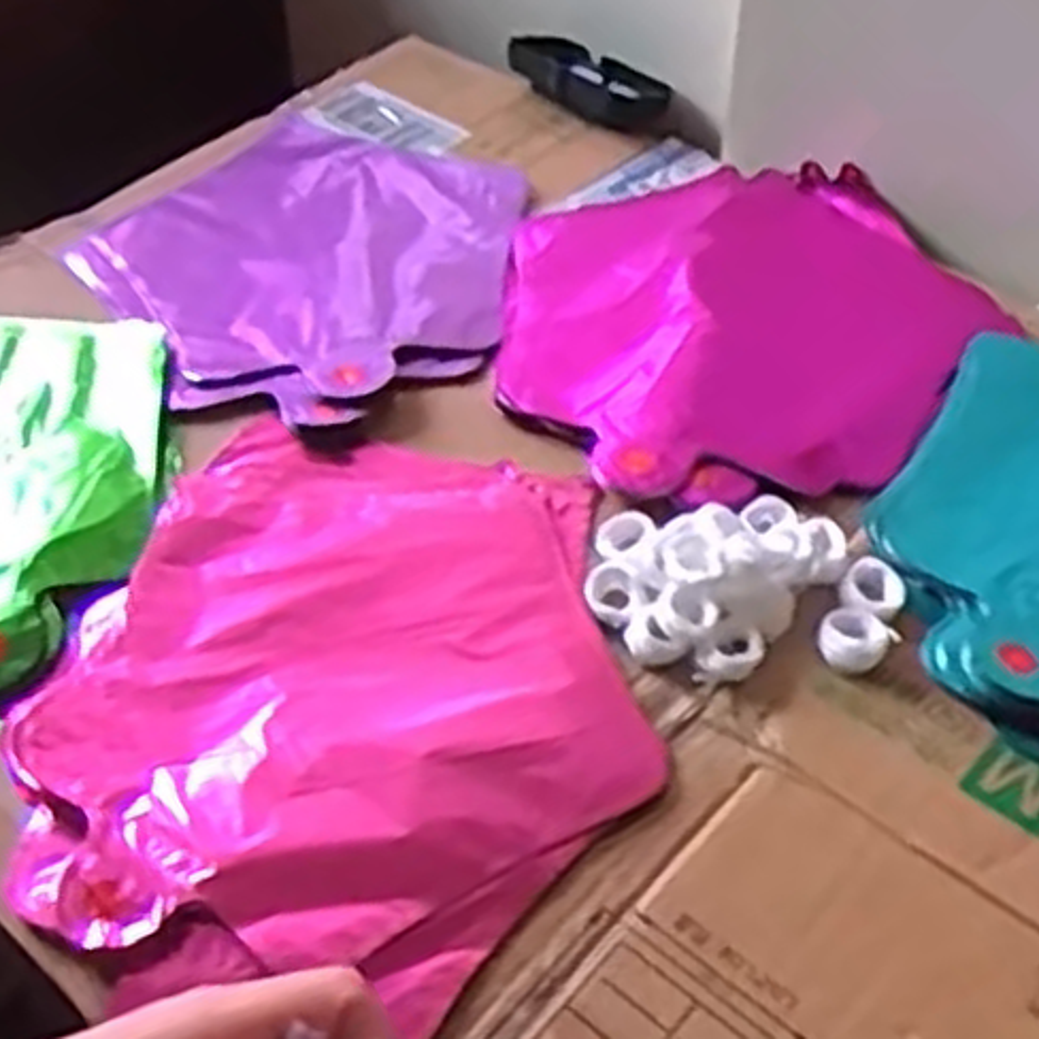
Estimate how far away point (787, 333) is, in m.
0.69
